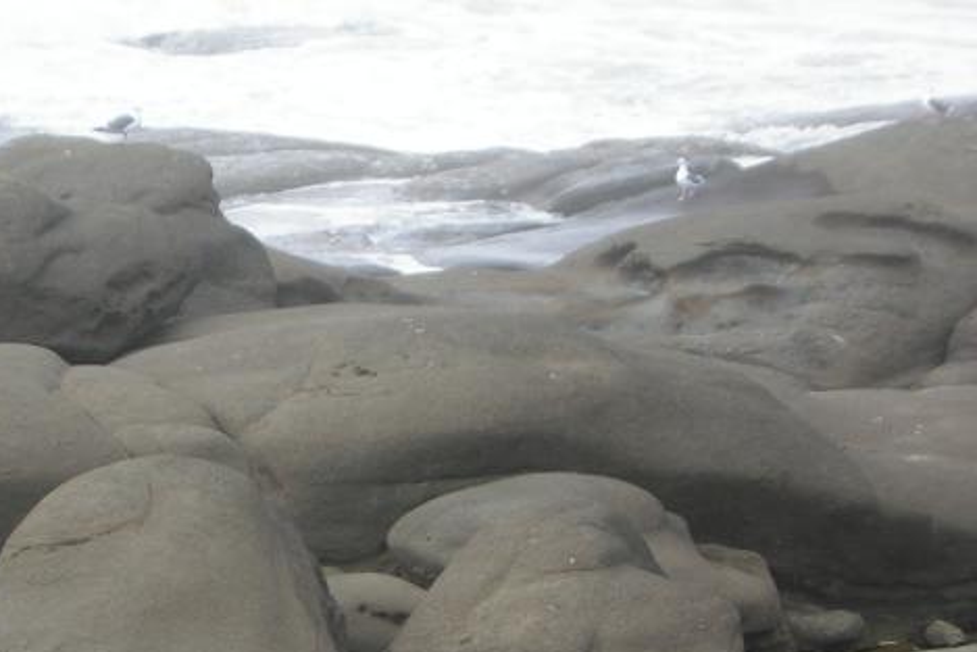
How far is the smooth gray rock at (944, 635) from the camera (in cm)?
1450.0
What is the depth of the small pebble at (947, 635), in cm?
1450.0
